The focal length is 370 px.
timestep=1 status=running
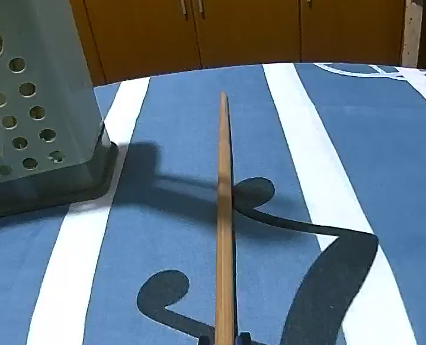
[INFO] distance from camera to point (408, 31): 117 cm.
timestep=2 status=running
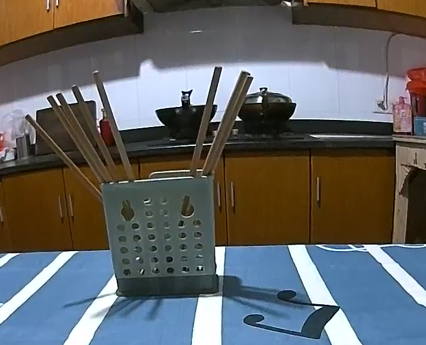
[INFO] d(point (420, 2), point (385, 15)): 23 cm.
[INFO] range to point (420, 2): 167 cm.
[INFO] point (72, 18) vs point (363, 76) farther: Point (363, 76).
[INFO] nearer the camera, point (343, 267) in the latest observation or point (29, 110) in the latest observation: Point (343, 267) in the latest observation.
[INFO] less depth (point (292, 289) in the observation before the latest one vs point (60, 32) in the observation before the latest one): Point (292, 289) in the observation before the latest one.
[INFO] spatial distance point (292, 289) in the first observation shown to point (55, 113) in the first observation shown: 14 cm.
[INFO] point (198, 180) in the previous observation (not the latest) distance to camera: 21 cm.
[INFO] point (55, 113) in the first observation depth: 18 cm.
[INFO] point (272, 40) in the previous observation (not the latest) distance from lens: 133 cm.
